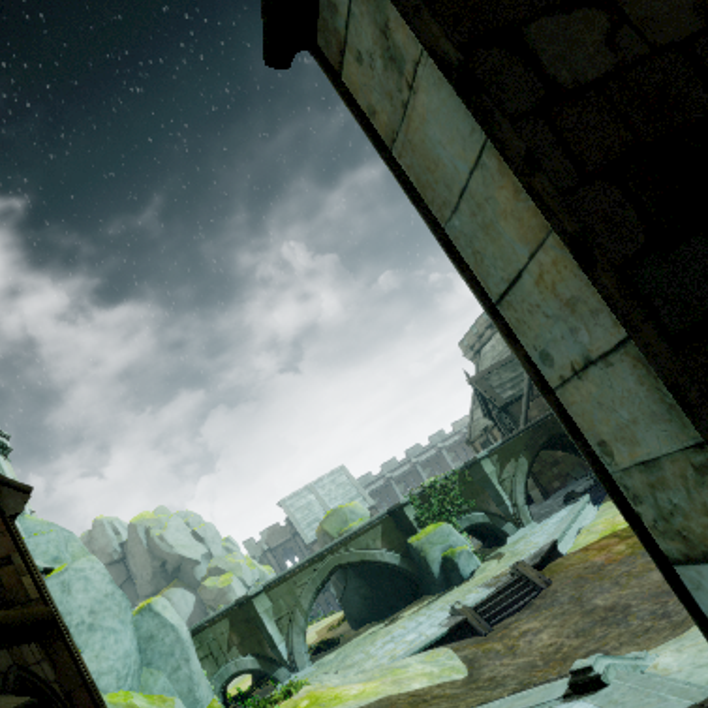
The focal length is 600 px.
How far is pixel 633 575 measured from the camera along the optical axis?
19245 millimetres

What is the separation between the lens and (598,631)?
52.3 feet

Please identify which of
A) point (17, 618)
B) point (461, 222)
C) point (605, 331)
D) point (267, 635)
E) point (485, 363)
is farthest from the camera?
point (485, 363)

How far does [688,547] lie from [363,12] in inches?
130

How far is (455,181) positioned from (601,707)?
9.92 m

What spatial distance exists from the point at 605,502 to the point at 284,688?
20.8 meters

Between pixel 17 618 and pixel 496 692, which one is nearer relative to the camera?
pixel 17 618

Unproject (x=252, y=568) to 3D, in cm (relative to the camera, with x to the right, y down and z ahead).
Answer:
(-1086, 2297, 6085)

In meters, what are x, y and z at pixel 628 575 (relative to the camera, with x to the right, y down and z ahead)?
(9.12, 7.48, 19.44)

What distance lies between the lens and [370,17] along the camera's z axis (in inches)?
138

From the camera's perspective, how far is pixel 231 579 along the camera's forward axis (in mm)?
56487

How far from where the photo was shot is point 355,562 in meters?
30.6

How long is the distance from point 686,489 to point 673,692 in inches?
331

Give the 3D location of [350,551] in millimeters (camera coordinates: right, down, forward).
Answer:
(-241, 10640, 30816)

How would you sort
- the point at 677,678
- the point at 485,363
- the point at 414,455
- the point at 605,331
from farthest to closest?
the point at 414,455, the point at 485,363, the point at 677,678, the point at 605,331

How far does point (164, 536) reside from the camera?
2355 inches

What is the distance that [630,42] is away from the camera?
324cm

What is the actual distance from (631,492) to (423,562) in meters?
28.4

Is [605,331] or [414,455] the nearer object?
[605,331]

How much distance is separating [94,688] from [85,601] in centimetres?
1269

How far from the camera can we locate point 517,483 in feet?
109

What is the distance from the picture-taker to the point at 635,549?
21849 mm
